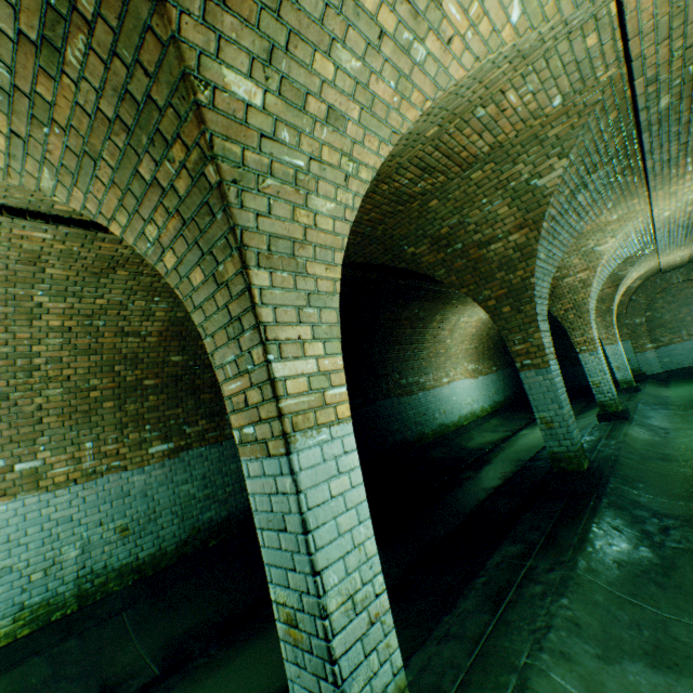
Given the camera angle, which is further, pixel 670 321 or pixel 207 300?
pixel 670 321

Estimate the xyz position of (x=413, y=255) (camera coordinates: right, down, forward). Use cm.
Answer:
(108, -149, 564)

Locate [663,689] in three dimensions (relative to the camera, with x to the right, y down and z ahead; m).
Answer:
(2.05, 2.22, 2.24)

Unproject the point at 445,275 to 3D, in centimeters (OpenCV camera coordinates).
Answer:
(165, -118, 579)

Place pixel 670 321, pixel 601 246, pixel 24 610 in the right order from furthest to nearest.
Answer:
pixel 670 321 > pixel 601 246 > pixel 24 610

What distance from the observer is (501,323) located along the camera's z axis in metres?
5.69

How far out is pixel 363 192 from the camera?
2.25m

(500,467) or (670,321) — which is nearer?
(500,467)

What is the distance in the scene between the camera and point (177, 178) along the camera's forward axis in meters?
1.70

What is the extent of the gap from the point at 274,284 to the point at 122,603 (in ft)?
18.5

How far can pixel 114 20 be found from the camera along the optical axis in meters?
1.37

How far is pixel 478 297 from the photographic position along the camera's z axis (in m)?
5.76

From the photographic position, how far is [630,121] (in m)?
4.06

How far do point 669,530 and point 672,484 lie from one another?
1589 millimetres

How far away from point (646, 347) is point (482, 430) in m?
9.42

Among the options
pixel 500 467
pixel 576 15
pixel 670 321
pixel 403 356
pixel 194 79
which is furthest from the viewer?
pixel 670 321

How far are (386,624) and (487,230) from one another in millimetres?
4853

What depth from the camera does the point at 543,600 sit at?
292 cm

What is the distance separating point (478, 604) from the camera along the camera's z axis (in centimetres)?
307

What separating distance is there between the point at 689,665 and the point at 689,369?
17.9m

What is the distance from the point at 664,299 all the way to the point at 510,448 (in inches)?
461

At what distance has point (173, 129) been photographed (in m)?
1.56

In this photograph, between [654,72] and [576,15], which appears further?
[654,72]
